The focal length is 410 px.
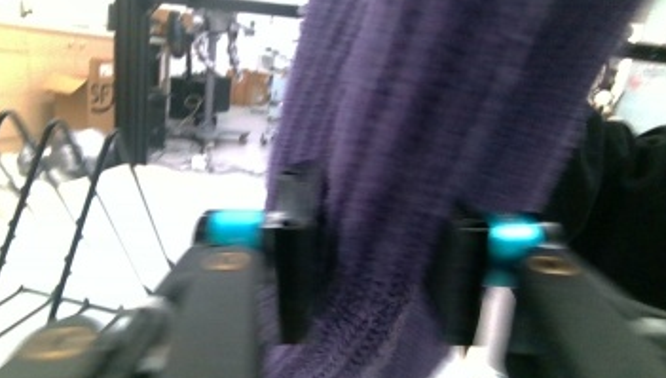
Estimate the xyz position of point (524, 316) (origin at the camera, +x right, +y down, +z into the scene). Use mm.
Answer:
(32, 21, 70)

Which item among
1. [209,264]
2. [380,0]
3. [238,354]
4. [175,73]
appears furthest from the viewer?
[175,73]

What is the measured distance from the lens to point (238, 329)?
0.055m

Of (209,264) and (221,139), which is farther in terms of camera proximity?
(221,139)

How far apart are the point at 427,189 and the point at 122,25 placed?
1.467m

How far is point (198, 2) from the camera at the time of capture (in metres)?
1.225

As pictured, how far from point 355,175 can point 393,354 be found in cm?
4.4

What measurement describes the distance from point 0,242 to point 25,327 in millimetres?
159

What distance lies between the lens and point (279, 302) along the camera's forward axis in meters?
0.082

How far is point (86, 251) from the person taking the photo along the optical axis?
0.420 metres

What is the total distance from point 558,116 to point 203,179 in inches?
27.27

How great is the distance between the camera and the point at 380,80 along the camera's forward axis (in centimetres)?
9.0

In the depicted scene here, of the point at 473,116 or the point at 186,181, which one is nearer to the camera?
the point at 473,116

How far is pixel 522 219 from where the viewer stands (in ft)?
0.275

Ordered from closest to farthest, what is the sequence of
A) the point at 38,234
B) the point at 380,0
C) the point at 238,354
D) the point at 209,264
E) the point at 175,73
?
the point at 238,354
the point at 209,264
the point at 380,0
the point at 38,234
the point at 175,73

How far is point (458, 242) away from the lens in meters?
0.079

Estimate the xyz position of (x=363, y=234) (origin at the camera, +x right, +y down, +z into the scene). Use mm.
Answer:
(6, 10, 90)

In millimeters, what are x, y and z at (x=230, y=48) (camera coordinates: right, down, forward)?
(-953, -1305, 3739)

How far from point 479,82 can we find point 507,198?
2.7 centimetres

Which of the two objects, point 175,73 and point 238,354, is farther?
point 175,73

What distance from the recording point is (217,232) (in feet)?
0.271

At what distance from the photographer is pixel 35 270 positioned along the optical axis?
0.375 metres

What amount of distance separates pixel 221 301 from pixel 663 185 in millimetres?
393
